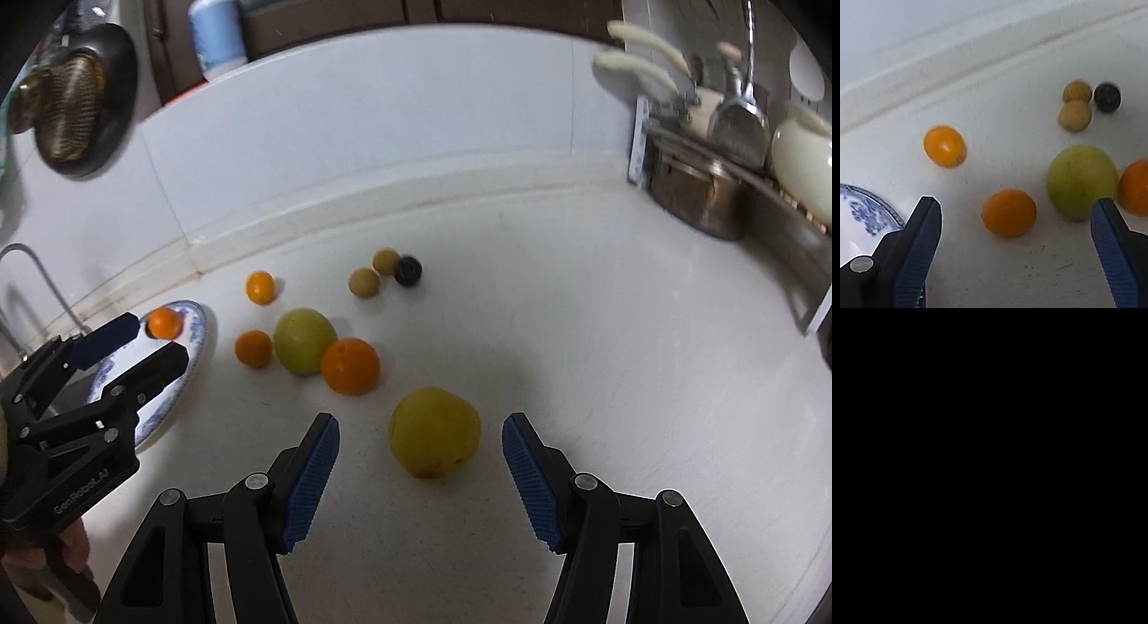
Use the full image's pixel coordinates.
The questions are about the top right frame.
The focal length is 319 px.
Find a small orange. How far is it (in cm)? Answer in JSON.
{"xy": [1009, 213], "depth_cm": 19.1}
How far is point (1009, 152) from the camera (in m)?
0.266
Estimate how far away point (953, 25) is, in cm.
35.1
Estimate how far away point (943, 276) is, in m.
0.183
